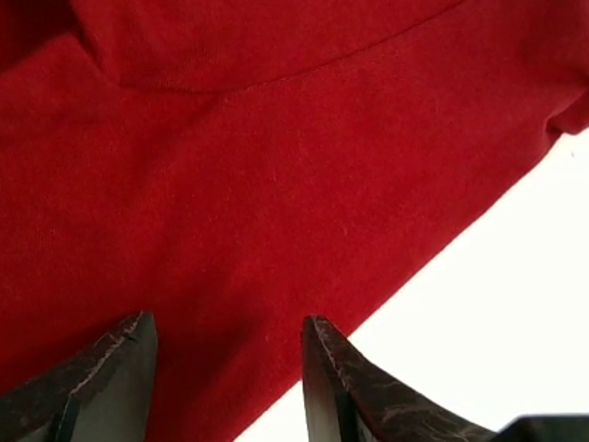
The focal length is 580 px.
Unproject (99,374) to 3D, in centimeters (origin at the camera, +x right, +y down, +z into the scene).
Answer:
(-3.4, 2.7, 9.8)

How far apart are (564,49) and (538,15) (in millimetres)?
17

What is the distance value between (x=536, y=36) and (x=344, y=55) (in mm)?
100

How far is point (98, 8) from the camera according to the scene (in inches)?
5.07

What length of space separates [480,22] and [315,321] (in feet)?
0.478

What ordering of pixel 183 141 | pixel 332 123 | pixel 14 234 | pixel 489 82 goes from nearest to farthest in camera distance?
pixel 14 234 < pixel 183 141 < pixel 332 123 < pixel 489 82

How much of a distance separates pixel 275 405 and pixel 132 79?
0.105 m

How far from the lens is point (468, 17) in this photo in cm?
22.2

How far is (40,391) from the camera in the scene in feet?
0.291

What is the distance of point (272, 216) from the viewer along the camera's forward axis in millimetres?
164

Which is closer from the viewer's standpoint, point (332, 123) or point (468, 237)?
point (332, 123)

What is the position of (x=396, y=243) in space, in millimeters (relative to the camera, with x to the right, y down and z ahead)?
(34, 8, 200)

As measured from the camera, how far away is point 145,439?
0.470ft

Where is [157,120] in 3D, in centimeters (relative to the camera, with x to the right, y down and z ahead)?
(-3.4, -2.5, 14.4)

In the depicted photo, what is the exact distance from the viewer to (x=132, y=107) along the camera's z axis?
0.459 feet

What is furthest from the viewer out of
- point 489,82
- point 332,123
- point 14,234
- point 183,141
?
point 489,82

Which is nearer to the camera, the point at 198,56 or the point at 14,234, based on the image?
the point at 14,234

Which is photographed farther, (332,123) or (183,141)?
(332,123)

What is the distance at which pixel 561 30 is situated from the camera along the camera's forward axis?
9.49 inches

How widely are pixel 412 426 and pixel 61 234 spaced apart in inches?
3.45

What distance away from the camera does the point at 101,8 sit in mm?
129

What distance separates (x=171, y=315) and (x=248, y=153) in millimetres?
48

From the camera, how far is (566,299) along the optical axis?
0.295m
